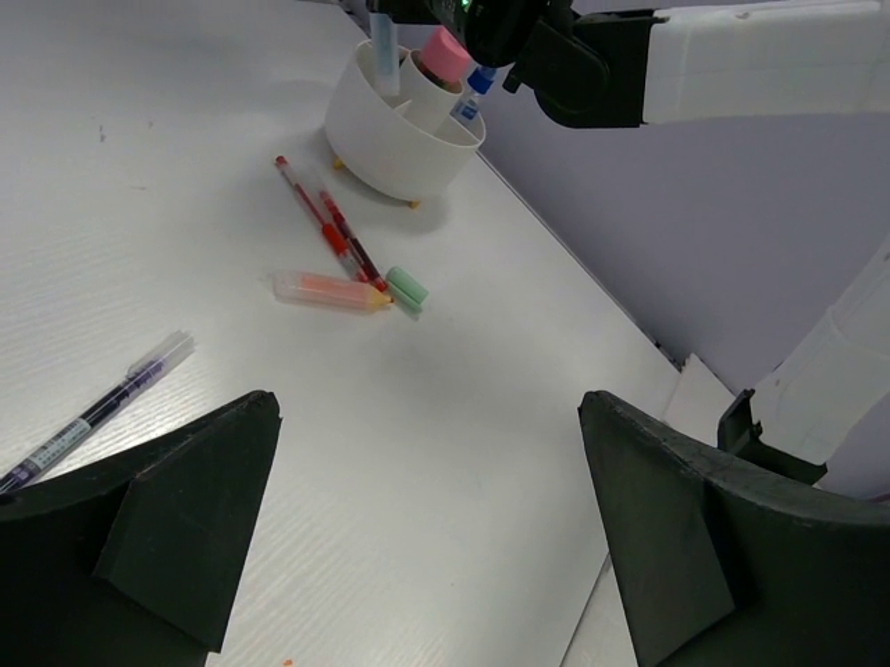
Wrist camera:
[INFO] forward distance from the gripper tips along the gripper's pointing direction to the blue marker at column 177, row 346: 13 centimetres
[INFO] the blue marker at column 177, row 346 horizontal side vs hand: Left
